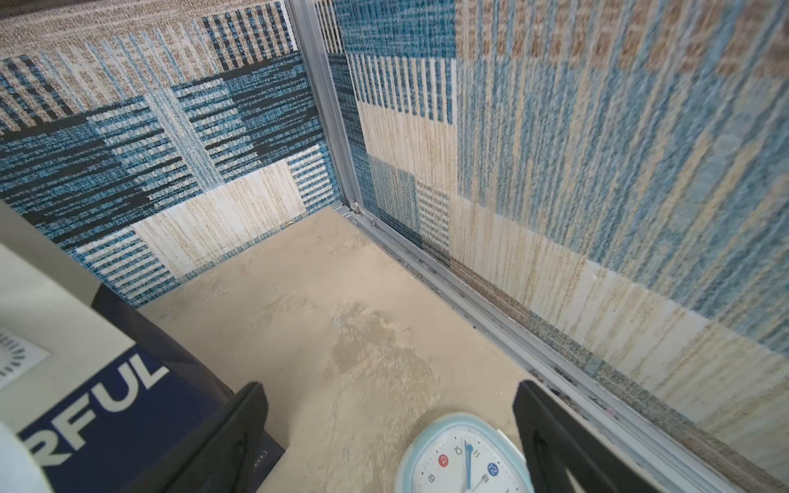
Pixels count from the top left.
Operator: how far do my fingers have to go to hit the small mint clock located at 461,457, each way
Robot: Roughly 57 millimeters to the right, 156 millimeters down and 66 millimeters forward.
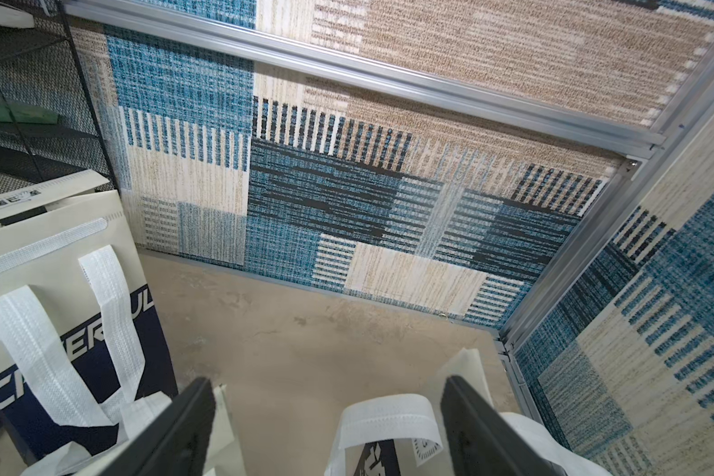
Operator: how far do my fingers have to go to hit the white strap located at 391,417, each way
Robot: Roughly 40 millimeters to the right, 103 millimeters down and 62 millimeters forward.
